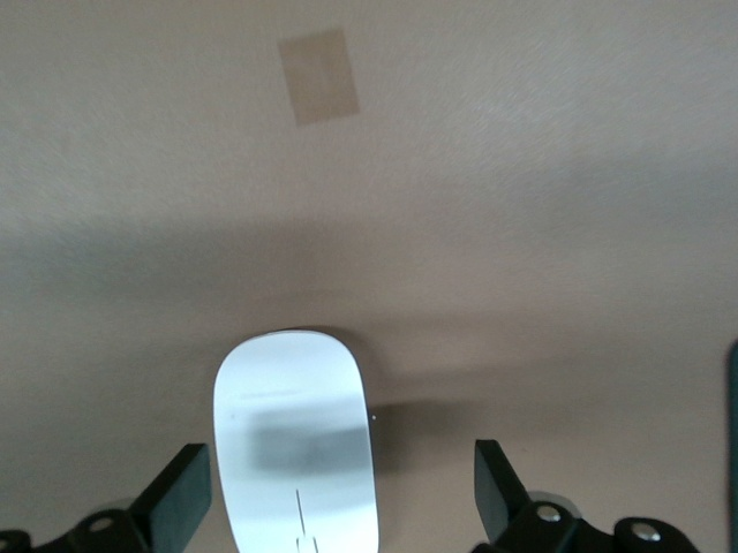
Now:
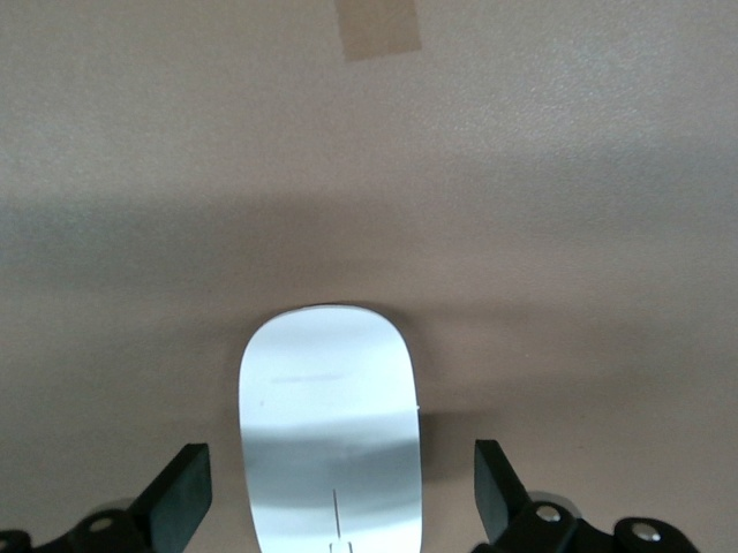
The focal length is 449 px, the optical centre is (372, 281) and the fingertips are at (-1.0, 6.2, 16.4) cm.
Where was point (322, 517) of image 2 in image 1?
[288, 516]
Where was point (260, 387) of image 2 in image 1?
[231, 403]
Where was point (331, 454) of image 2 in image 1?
[293, 458]
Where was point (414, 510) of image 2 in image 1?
[369, 506]
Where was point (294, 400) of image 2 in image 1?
[260, 412]
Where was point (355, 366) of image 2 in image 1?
[312, 382]
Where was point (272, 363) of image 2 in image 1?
[242, 382]
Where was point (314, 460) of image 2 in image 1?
[278, 464]
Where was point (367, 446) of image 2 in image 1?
[322, 448]
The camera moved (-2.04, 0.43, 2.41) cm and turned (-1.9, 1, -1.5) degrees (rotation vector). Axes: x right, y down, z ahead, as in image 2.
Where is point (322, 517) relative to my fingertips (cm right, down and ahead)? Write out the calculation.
In image 1: (288, 516)
Lens distortion: small
Without the rotation = (288, 516) rotated by (1.9, -1, 1.5) degrees = (275, 496)
Parallax in x = 275 - 322 = -47 px
Pixels from centre = 275 - 372 = -97 px
Depth = (focal length * move right - pixels from centre * move ahead) / parallax = (449 * (-2.04) - (-97) * 2.41) / (-47) = (-915.96 - (-233.77)) / (-47) = -682.19 / (-47) = 14.5 cm
Right of the camera = (x - centre x) * depth / focal length = (322 - 372) * 14.5 / 449 = -1.6 cm
Down from the camera = (y - centre y) * depth / focal length = (517 - 281) * 14.5 / 449 = 7.6 cm
Offset = (right, down, depth) - fingertips = (-1.6, 7.6, 14.5) - (-1.0, 6.2, 16.4) = (-0.6, 1.4, -1.9) cm
Between the fingers? maybe
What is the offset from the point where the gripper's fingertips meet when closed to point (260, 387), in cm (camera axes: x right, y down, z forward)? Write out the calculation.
In image 1: (231, 403)
Lens distortion: small
Without the rotation = (231, 403) rotated by (1.9, -1, 1.5) degrees = (221, 384)
Parallax in x = 221 - 260 = -39 px
Pixels from centre = 221 - 372 = -151 px
Depth = (focal length * move right - pixels from centre * move ahead) / parallax = (449 * (-2.04) - (-151) * 2.41) / (-39) = (-915.96 - (-363.91)) / (-39) = -552.05 / (-39) = 14.2 cm
Right of the camera = (x - centre x) * depth / focal length = (260 - 372) * 14.2 / 449 = -3.5 cm
Down from the camera = (y - centre y) * depth / focal length = (387 - 281) * 14.2 / 449 = 3.4 cm
Offset = (right, down, depth) - fingertips = (-3.5, 3.4, 14.2) - (-1.0, 6.2, 16.4) = (-2.5, -2.8, -2.2) cm
Between the fingers? no
